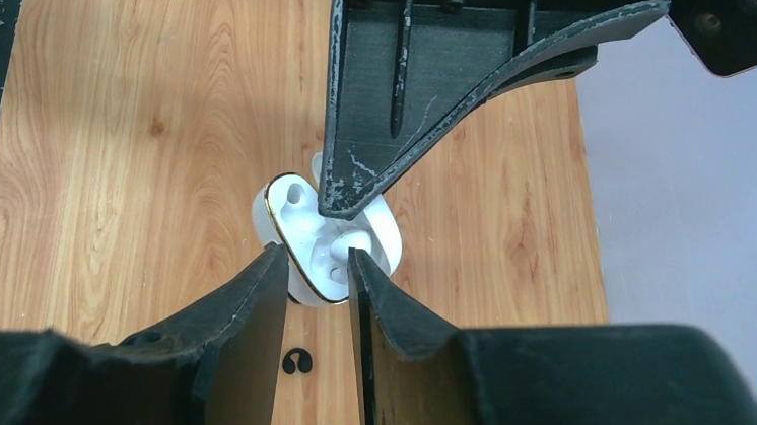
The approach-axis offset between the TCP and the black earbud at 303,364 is 5.7 centimetres.
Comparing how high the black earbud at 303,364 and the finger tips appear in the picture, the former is lower.
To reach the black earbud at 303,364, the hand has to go left.
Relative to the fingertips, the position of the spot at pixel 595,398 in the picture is lower.
